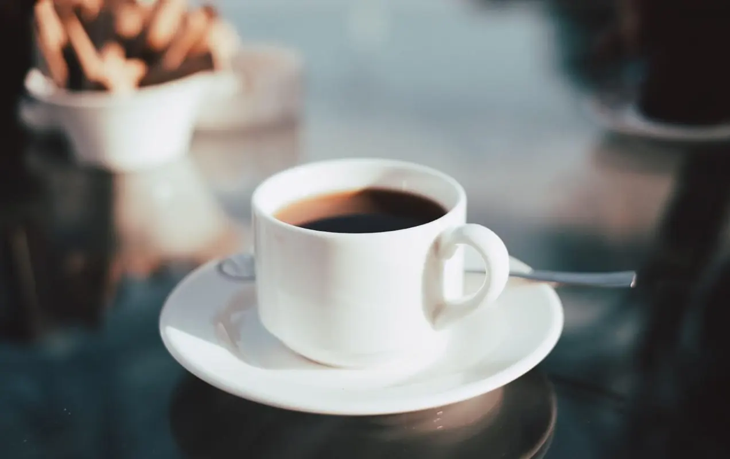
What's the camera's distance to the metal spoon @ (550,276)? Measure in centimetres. Estimated at 42.4 cm.
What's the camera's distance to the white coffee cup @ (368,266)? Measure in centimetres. Estimated at 37.6 cm.
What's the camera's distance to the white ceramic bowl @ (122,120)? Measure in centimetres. Estimated at 56.1 cm.
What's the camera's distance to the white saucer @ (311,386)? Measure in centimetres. Estimated at 37.4 cm.
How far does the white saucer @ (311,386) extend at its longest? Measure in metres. My estimate is 0.133 m.
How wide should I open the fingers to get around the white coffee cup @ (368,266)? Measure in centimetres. I'd put it at 8.6 cm.
